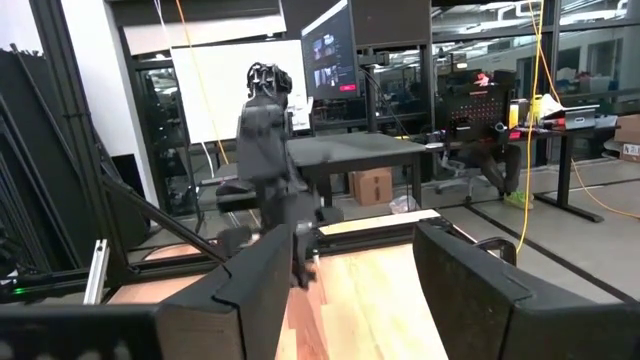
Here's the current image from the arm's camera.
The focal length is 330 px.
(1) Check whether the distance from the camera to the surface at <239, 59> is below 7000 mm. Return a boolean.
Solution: True
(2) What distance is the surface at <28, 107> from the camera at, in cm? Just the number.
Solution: 226
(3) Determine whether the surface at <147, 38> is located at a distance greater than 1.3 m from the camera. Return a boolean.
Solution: True
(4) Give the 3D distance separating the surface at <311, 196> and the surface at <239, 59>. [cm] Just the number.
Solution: 269
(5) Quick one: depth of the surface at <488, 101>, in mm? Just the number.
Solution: 2196
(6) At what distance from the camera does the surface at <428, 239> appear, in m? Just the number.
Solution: 0.09
